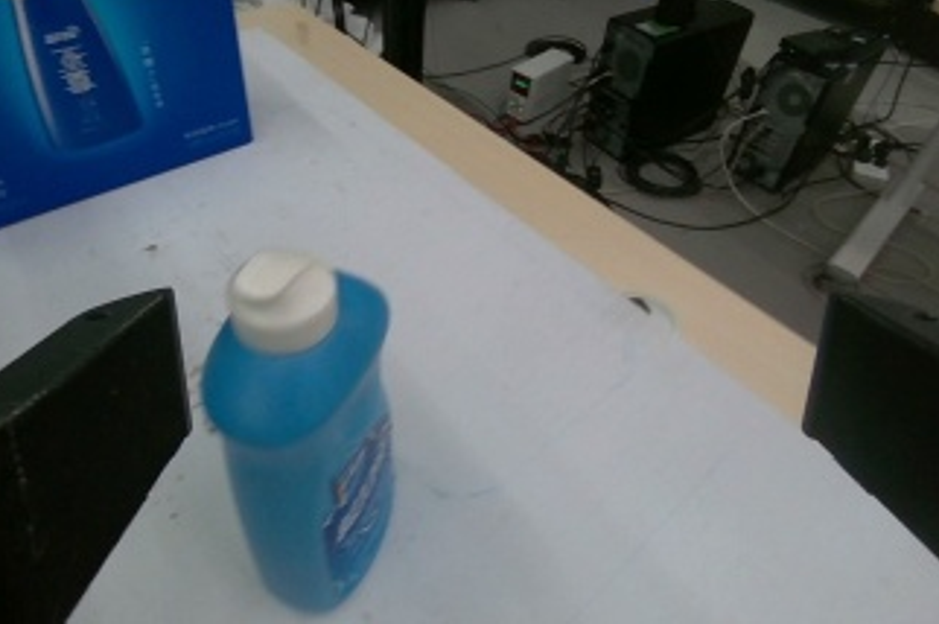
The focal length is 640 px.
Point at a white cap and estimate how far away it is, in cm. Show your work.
Position in the image: (281, 290)
Endpoints: (228, 301), (336, 301)
Span in pixels = 336 − 228 = 108 px
Actual span ≈ 3.6 cm
Depth = focal length × actual span ÷ span in pixels = 640 × 3.6 ÷ 108 = 21.3 cm
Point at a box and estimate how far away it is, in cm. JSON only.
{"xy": [30, 51], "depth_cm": 41.7}
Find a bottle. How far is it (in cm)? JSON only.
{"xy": [298, 412], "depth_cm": 21.3}
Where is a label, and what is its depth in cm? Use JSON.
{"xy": [354, 526], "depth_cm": 27.1}
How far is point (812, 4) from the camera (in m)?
2.439
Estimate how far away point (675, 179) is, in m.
1.735
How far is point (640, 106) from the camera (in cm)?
162.8
